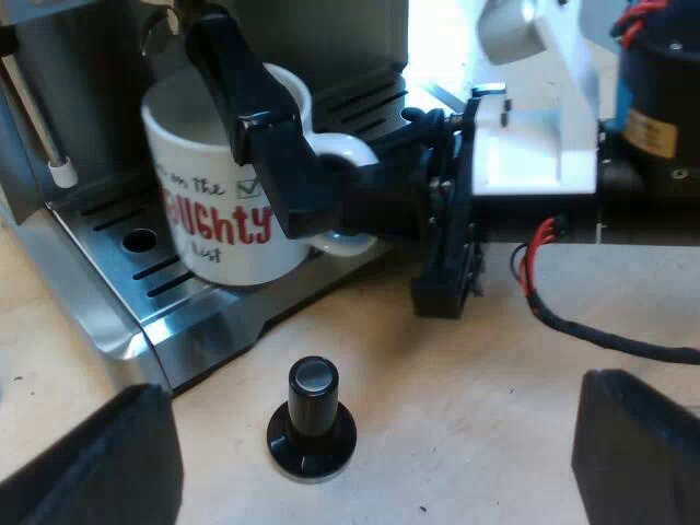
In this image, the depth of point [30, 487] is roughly 8.3 centimeters.
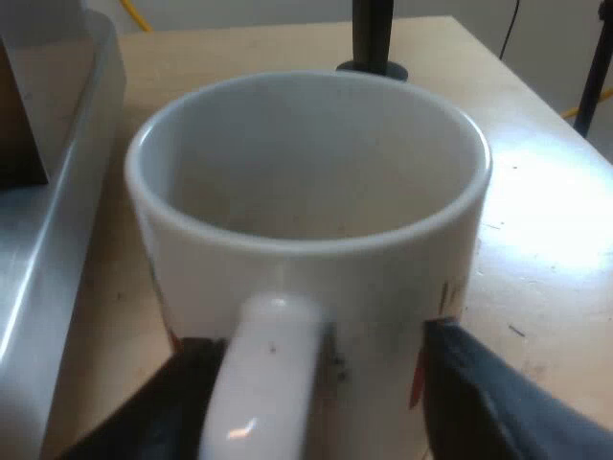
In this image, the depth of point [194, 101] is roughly 15.2 centimeters.
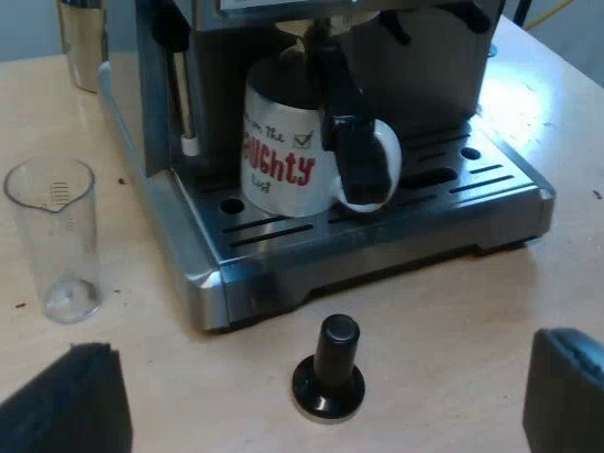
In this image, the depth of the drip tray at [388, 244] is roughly 50.0 centimeters.
